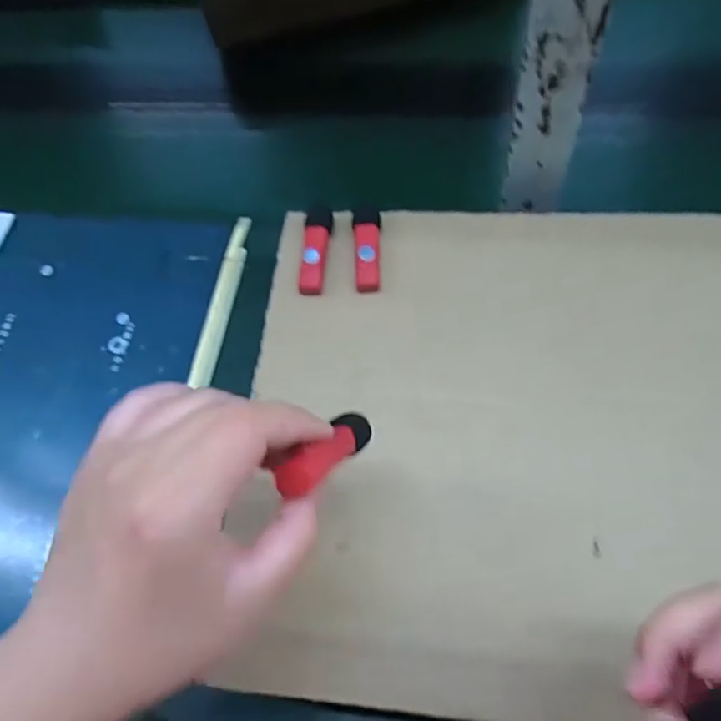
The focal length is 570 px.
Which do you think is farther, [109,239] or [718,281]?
[109,239]

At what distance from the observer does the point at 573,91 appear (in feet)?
1.088

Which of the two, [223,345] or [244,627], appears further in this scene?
[223,345]

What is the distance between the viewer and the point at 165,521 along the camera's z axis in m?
0.171

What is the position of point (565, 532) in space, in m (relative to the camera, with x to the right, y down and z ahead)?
(0.108, 0.091, 0.298)

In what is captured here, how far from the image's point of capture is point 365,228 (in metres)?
0.373

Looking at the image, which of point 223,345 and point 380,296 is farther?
point 223,345

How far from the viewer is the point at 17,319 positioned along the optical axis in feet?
1.618

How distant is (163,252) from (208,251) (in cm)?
4.2

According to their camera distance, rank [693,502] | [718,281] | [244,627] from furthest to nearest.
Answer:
[718,281], [693,502], [244,627]

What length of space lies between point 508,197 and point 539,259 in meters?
0.075

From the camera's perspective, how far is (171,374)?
17.98 inches

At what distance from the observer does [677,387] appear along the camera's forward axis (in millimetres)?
318

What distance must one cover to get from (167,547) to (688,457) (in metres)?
0.269

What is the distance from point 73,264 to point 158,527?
425 millimetres

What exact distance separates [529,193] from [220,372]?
0.885 ft

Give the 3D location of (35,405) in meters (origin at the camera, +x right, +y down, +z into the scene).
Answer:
(-0.261, 0.036, 0.454)

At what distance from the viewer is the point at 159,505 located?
171 millimetres

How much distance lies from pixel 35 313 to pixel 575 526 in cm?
46.1

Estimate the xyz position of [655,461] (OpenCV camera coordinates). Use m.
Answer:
(0.158, 0.054, 0.303)

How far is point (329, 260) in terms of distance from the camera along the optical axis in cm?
37.3

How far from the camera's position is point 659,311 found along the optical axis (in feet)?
1.096

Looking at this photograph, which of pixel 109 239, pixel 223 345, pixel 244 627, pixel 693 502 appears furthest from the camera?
pixel 109 239
